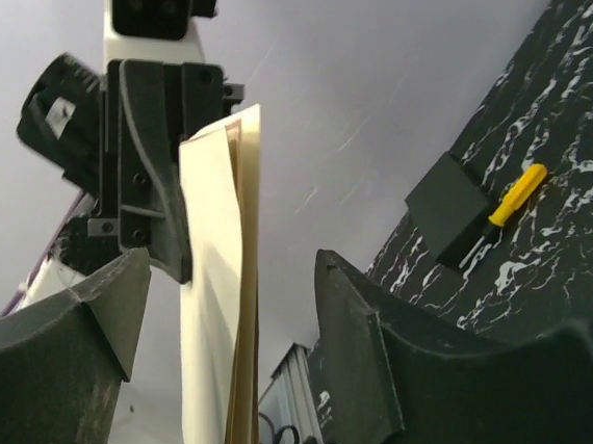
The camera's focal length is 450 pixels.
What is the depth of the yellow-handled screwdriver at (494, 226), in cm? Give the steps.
True size ≈ 15.1 cm
Edges: (462, 268), (542, 165)
Size in pixels = √((542 − 462)² + (268 − 165)²) = 130 px
Depth = focal length × true size ÷ size in pixels = 450 × 15.1 ÷ 130 = 52.3 cm
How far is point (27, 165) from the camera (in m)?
0.738
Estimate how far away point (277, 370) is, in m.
0.902
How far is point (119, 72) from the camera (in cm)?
23.0
